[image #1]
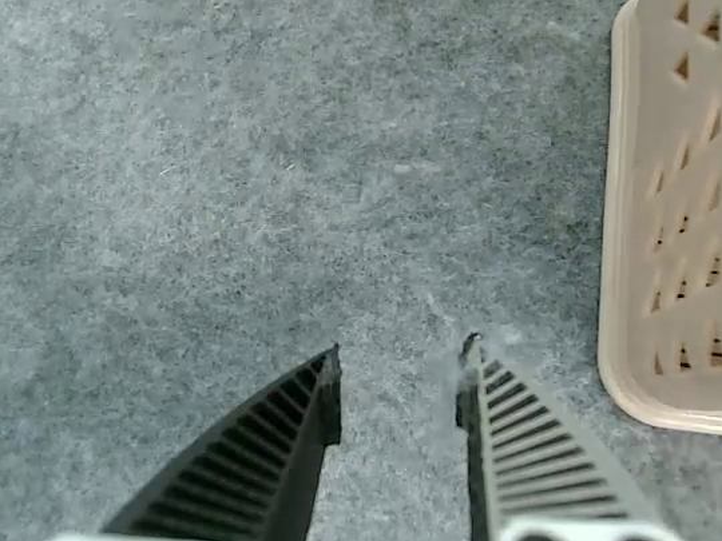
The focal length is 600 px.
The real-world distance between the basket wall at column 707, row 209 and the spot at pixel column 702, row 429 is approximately 0.072 m.
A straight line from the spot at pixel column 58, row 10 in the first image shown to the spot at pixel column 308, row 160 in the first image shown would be 0.114 m long.
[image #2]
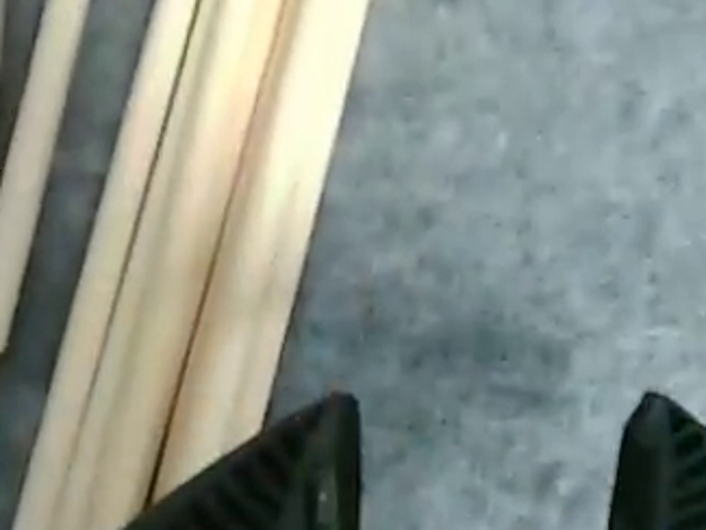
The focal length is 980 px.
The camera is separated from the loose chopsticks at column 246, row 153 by 0.144 m.
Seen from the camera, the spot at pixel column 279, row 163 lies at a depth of 0.143 m.
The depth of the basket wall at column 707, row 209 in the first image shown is 0.135 m.
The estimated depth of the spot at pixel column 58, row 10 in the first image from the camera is 0.227 m.
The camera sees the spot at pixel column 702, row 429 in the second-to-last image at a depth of 0.170 m.
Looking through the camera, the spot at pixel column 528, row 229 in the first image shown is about 0.191 m away.
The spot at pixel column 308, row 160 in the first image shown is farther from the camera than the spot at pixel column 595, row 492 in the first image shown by 0.121 m.
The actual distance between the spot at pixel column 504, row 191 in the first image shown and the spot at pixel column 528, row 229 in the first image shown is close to 0.015 m.
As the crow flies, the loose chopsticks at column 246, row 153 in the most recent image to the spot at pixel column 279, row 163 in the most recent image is 0.005 m.
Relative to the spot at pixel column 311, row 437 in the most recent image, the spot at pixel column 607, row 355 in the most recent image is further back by 0.026 m.
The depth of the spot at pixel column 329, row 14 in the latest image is 0.143 m.
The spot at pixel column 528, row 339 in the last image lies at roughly 0.140 m from the camera.
